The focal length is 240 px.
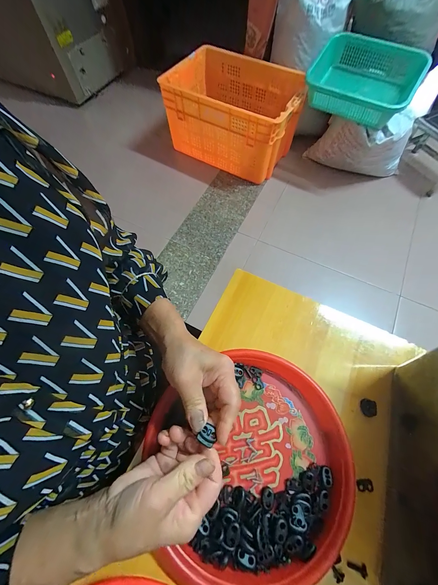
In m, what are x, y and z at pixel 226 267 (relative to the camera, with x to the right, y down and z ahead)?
(0.034, -0.117, 1.127)

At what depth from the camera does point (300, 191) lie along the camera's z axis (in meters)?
1.27

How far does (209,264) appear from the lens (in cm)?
101.3

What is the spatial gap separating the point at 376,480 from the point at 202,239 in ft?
3.10

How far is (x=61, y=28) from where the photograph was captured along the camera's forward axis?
123.2 centimetres

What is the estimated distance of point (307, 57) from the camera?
1.03 meters

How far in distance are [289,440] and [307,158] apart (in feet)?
4.61

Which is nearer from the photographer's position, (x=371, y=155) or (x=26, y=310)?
(x=26, y=310)

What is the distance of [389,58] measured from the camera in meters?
1.04

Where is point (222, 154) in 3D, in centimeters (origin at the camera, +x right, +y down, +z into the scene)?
(1.8, -66.8, 115.9)

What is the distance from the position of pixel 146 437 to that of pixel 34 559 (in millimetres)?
119

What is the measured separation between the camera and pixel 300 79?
1059 millimetres

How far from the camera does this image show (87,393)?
210 millimetres

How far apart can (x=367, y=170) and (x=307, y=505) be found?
4.815 feet

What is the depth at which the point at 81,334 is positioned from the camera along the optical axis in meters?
0.20

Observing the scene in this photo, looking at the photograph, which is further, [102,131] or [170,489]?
[102,131]

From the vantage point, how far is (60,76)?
4.429 feet

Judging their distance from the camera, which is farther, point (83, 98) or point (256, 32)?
point (83, 98)

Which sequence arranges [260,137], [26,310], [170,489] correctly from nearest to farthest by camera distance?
1. [26,310]
2. [170,489]
3. [260,137]

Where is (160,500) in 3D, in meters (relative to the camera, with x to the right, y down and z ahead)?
(-0.048, 0.172, 0.198)

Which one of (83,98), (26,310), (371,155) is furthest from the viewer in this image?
(83,98)

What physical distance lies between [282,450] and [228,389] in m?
0.13

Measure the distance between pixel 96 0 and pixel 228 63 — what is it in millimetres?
820
